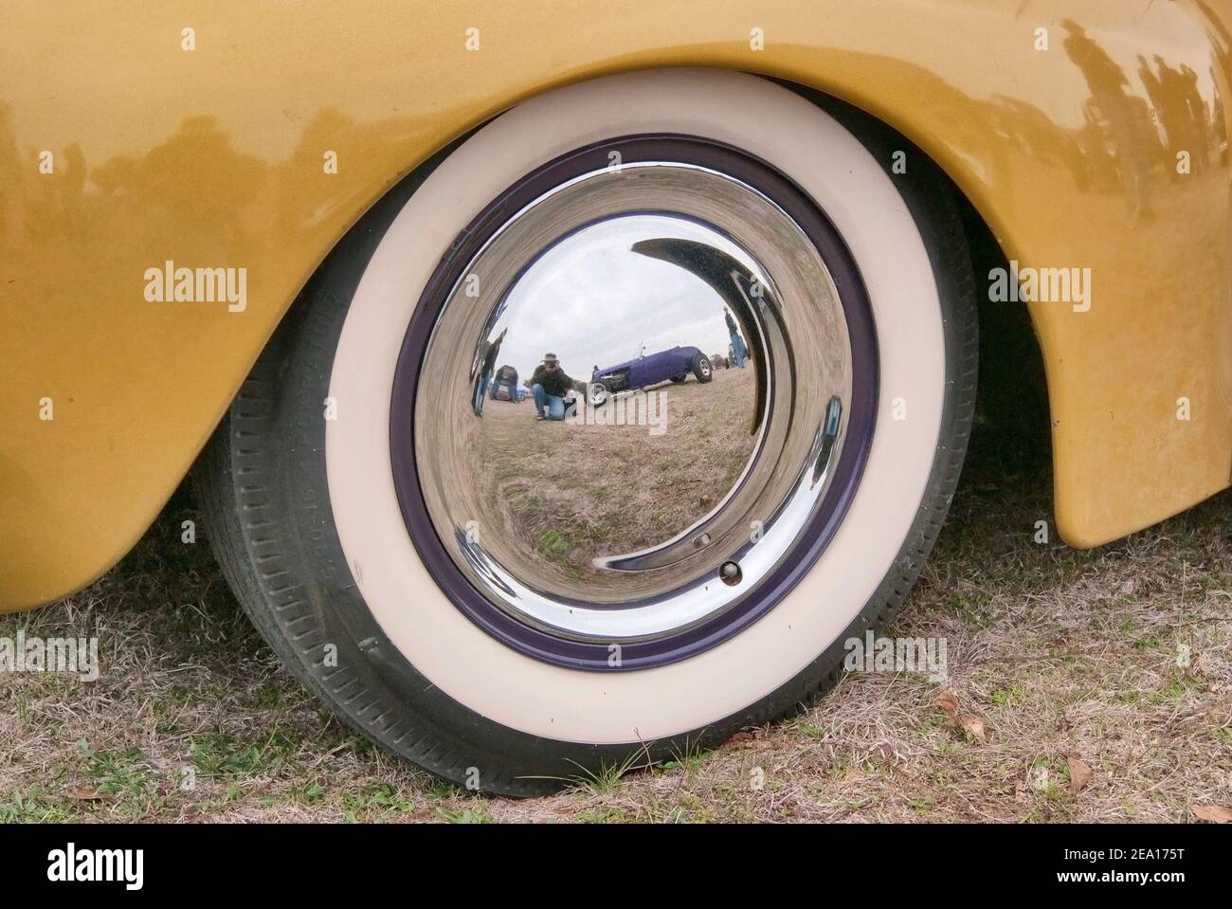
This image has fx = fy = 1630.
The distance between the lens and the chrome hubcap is 1.35 m.
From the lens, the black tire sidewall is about 1.30 m away.
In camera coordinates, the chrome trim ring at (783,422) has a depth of 1.44 m.
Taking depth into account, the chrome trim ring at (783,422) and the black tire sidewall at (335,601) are 0.42 m apart.
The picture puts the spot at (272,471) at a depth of 1.28 m.
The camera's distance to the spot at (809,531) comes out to 1.47 m.
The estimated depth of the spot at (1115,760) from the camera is 1.41 m.
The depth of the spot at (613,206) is 1.34 m.
